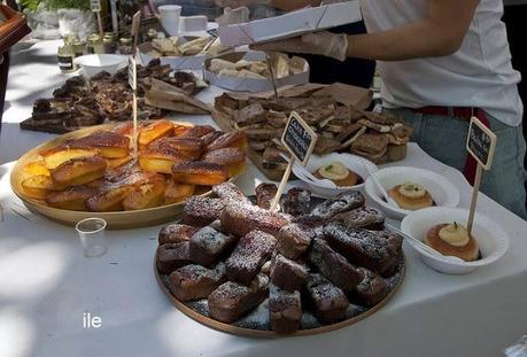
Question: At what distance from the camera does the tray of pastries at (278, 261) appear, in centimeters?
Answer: 128.5 centimeters

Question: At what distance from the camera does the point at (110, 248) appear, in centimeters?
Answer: 147.9 centimeters

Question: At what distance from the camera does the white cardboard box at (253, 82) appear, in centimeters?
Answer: 225.1 centimeters

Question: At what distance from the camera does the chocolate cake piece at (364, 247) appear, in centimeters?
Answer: 133.2 centimeters

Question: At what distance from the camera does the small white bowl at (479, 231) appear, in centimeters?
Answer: 146.6 centimeters

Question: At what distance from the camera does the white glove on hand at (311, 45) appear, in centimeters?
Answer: 185.8 centimeters

